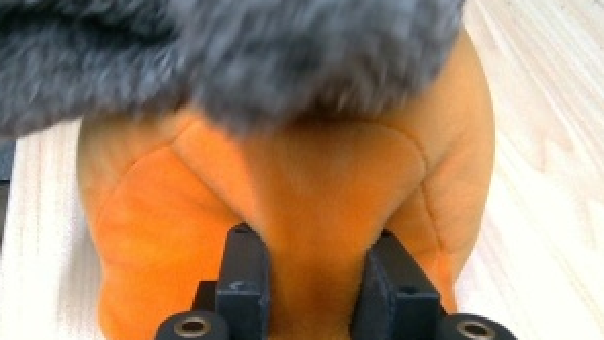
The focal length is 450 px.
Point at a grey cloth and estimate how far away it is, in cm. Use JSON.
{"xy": [48, 50], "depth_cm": 9.1}
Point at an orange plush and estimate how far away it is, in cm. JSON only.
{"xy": [334, 179], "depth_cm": 9.4}
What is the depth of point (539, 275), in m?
0.18
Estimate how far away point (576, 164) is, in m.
0.21
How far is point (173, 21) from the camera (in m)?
0.09
